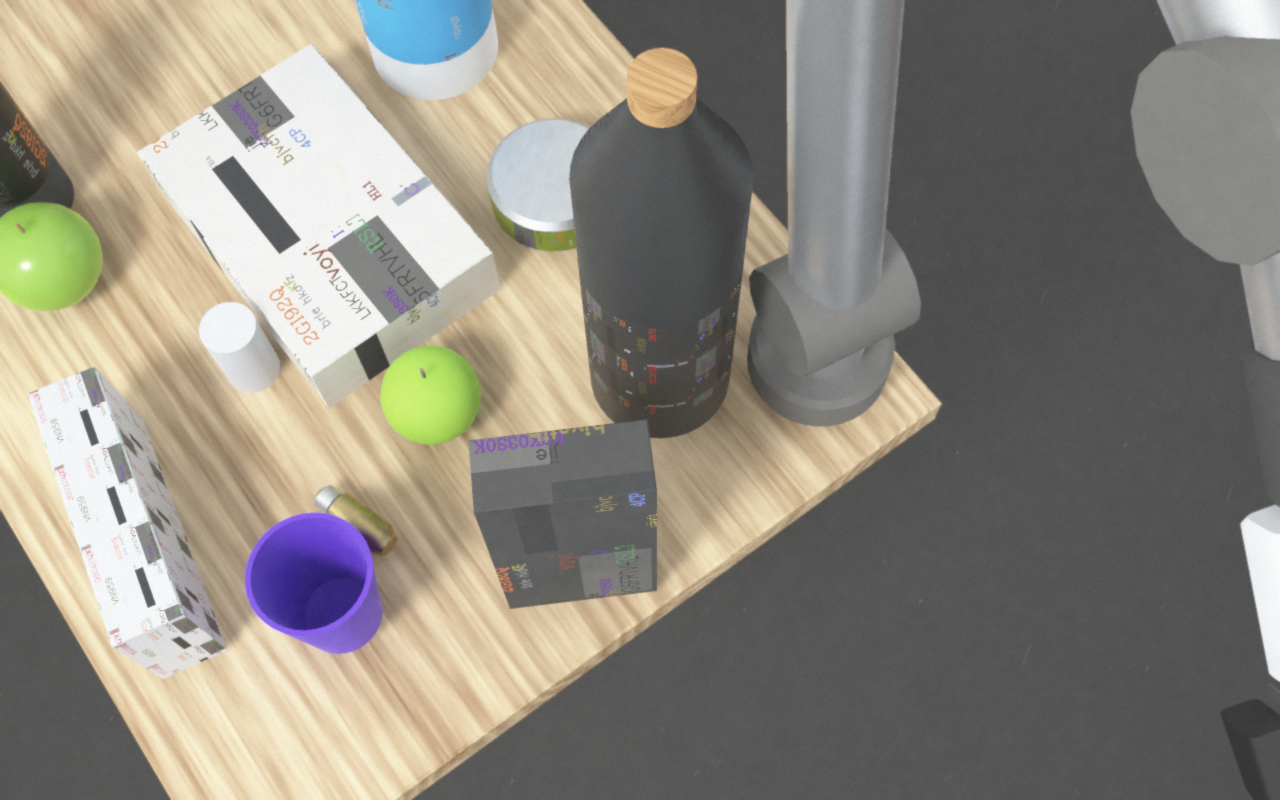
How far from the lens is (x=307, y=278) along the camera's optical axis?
86.3 cm

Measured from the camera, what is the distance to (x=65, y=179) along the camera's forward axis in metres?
0.93

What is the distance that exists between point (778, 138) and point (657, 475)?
3.705 feet

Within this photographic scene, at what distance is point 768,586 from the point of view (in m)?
1.67

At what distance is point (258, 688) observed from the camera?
0.82 metres

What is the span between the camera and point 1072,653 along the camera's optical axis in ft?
5.35

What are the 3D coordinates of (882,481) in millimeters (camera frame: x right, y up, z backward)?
(294, -99, -1715)

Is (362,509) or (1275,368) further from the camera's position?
(362,509)

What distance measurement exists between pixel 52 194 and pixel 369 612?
1.206ft

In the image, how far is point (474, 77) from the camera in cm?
96.8

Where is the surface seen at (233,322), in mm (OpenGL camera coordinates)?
(-242, 46, -841)

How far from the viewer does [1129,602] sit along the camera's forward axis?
165.3cm

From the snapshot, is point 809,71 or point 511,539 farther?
point 511,539

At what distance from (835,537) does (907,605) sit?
11.5 cm

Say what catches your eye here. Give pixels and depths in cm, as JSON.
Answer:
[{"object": "box", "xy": [322, 223], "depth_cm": 87.8}]

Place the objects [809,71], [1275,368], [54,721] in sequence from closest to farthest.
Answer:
1. [1275,368]
2. [809,71]
3. [54,721]

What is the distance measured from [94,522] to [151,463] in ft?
0.27

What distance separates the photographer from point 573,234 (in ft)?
2.97
